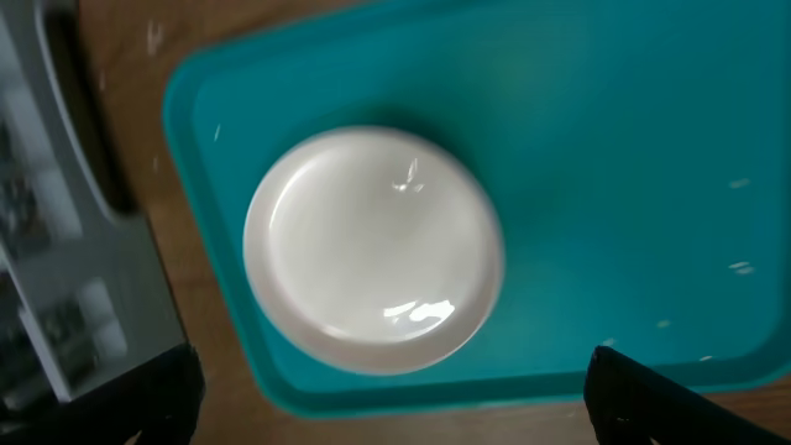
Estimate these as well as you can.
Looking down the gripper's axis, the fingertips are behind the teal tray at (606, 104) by 7 inches.
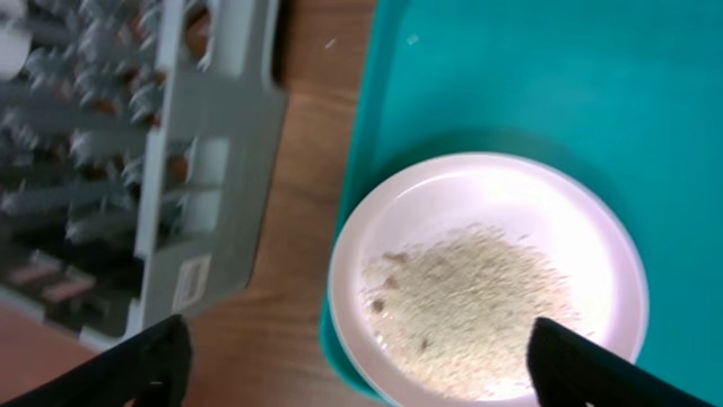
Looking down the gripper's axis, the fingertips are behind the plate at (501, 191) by 5 inches.
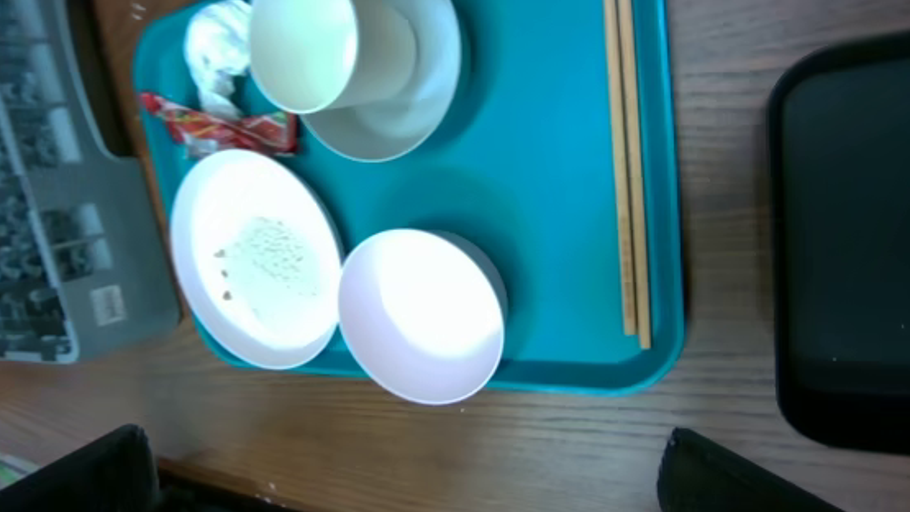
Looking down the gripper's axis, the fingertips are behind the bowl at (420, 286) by 10 inches.
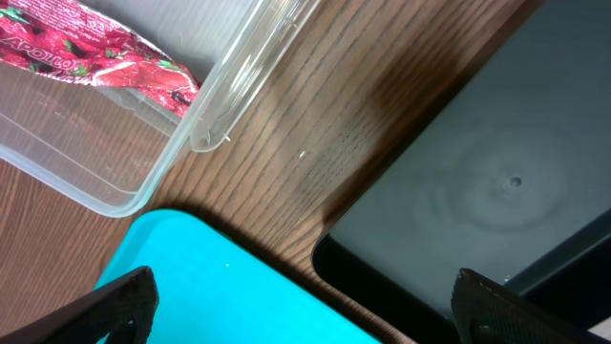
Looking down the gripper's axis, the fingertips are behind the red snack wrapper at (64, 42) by 5 inches.
